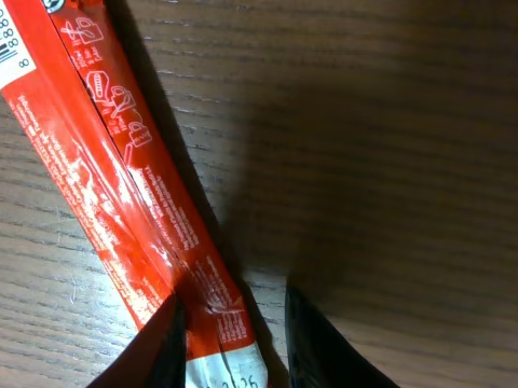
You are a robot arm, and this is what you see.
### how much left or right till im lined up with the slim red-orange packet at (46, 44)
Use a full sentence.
The sideways correction needed to align the end effector with the slim red-orange packet at (46, 44) is 4 centimeters left.

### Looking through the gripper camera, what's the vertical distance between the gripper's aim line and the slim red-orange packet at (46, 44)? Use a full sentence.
The end-effector-frame vertical offset from the gripper line to the slim red-orange packet at (46, 44) comes out to 7 centimeters up.

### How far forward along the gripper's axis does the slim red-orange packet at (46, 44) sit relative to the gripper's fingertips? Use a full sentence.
To be level with the slim red-orange packet at (46, 44), the gripper must still advance 1 centimeter.

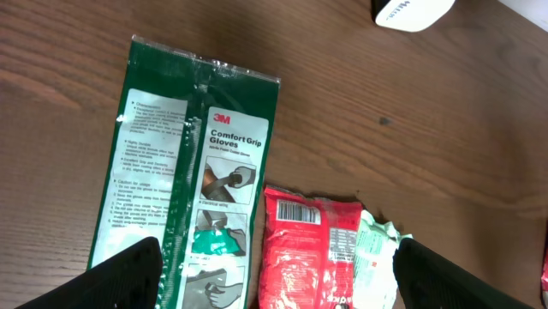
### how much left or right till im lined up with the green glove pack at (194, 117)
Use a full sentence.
The sideways correction needed to align the end effector with the green glove pack at (194, 117) is 7 centimeters left.

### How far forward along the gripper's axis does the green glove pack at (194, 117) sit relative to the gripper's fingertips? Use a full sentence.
To be level with the green glove pack at (194, 117), the gripper must still advance 17 centimeters.

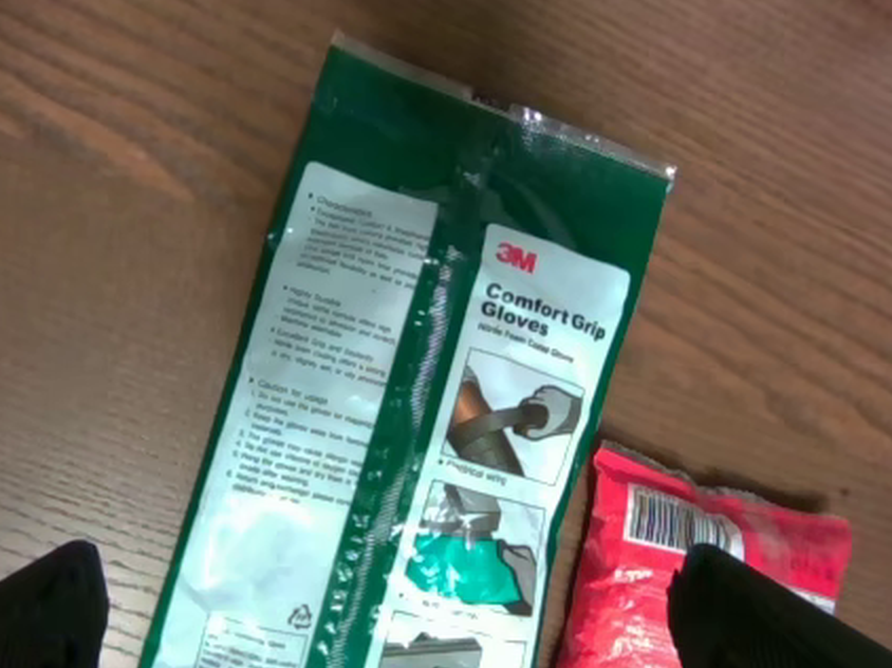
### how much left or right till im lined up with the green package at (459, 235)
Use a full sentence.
The sideways correction needed to align the end effector with the green package at (459, 235) is 3 centimeters right.

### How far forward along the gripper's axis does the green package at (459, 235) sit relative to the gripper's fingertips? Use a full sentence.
To be level with the green package at (459, 235), the gripper must still advance 17 centimeters.

